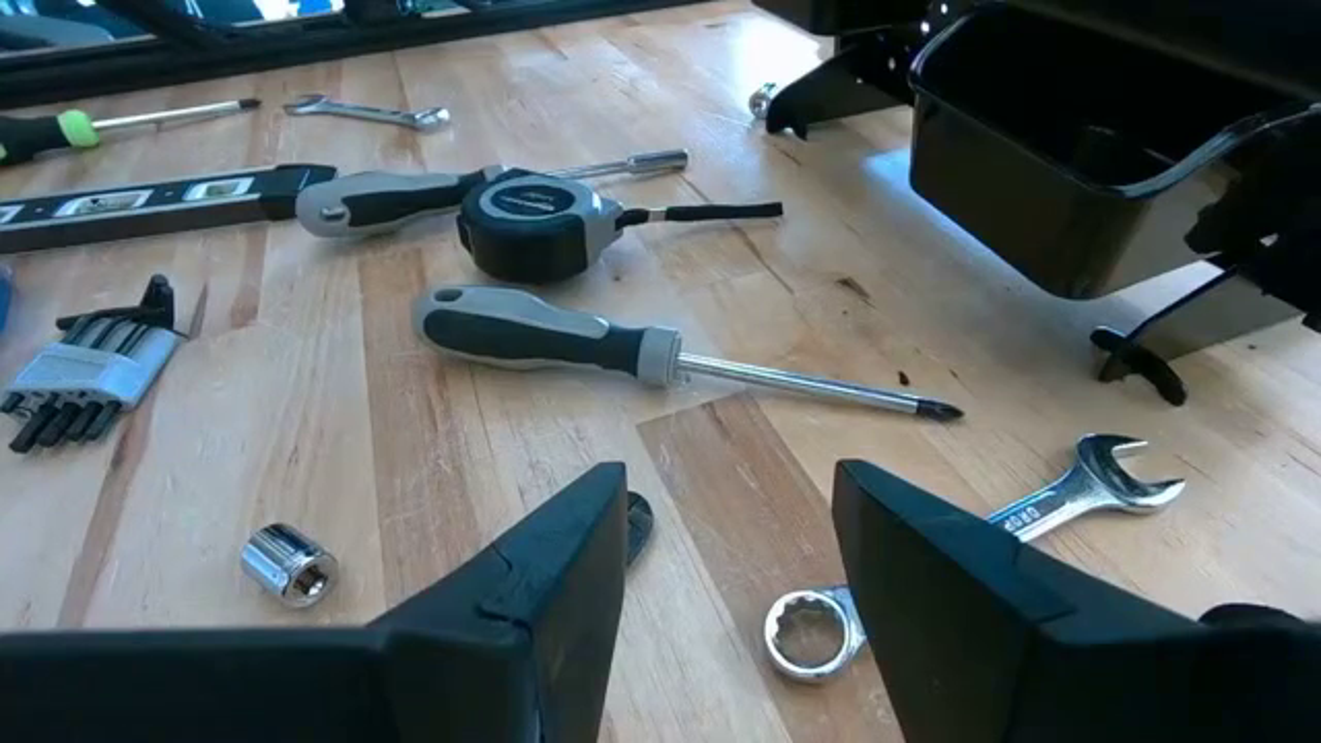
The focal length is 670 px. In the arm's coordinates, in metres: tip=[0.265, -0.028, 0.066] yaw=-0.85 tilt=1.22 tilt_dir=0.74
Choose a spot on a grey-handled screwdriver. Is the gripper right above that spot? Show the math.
Grey-handled screwdriver: at (492, 327)
Going straight down, the gripper lands at: (734, 703)
Offset right in the image ≈ -0.079 m
Offset up in the image ≈ 0.122 m
Image right, in the arm's axes = (cos(yaw), sin(yaw)) = (cos(-0.85), sin(-0.85)) = (0.660, -0.751)
Image up, in the arm's axes = (-sin(yaw), cos(yaw)) = (0.751, 0.660)
Move = offset right * image right + offset up * image up = -0.079 * (0.660, -0.751) + 0.122 * (0.751, 0.660) = (0.039, 0.140) m
New position = tip + move = (0.265, -0.028) + (0.039, 0.140) = (0.304, 0.112) m
Distance to move = sqrt(0.039^2 + 0.140^2) = 0.145 m
Lined up (within 0.02 m)? 0.145 >= 0.02, so no
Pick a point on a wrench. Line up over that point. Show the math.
Wrench: at (1094, 488)
Going straight down, the gripper lands at: (734, 703)
Offset right in the image ≈ 0.112 m
Offset up in the image ≈ 0.058 m
Image right, in the arm's axes = (cos(yaw), sin(yaw)) = (cos(-0.85), sin(-0.85)) = (0.660, -0.751)
Image up, in the arm's axes = (-sin(yaw), cos(yaw)) = (0.751, 0.660)
Move = offset right * image right + offset up * image up = 0.112 * (0.660, -0.751) + 0.058 * (0.751, 0.660) = (0.117, -0.046) m
New position = tip + move = (0.265, -0.028) + (0.117, -0.046) = (0.382, -0.074) m
Distance to move = sqrt(0.117^2 + (-0.046)^2) = 0.126 m
Already lined up (within 0.02 m)? 0.126 >= 0.02, so no
